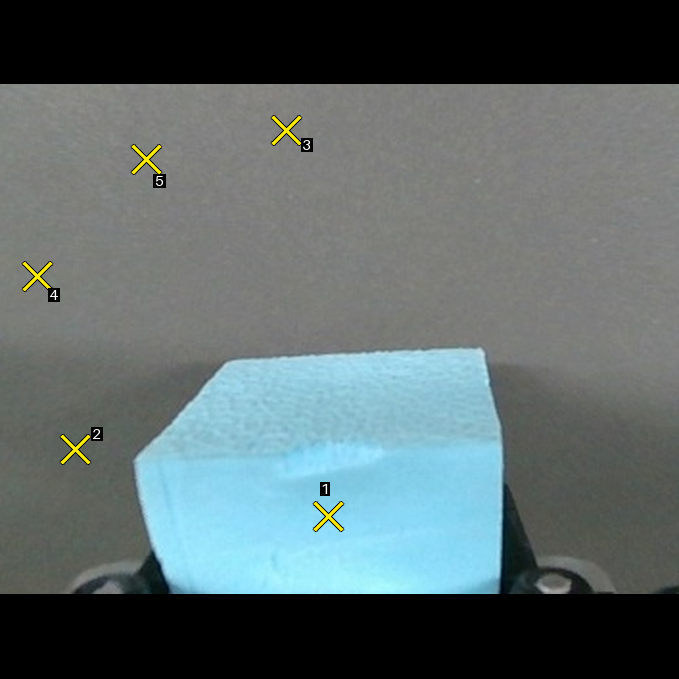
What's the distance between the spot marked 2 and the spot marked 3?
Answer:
It comes to 0.100 m.
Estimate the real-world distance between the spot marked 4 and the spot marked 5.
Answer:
Close to 0.042 m.
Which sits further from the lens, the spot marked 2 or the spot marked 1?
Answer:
The spot marked 2.
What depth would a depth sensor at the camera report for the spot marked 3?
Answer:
Roughly 0.187 m from the viewpoint.
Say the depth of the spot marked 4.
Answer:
It's roughly 0.197 m from the lens.
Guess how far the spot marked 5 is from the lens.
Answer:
Maybe 0.191 m.
